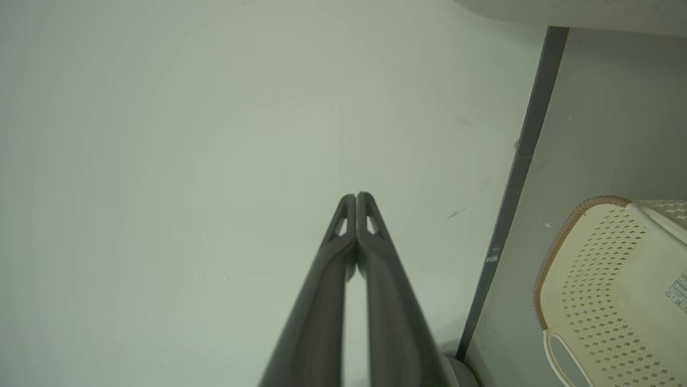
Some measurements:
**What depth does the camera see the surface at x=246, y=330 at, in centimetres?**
Maybe 89.7 cm.

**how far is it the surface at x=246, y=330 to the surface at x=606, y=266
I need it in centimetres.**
I get 96.6 cm.

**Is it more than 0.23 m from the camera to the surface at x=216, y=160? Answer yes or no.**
yes

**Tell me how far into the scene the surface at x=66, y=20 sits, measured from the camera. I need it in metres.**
0.379 m or so.

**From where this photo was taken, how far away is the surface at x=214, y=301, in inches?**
Its depth is about 31.3 in.

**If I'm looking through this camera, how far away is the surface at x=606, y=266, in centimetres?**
I'd estimate 41.7 cm.

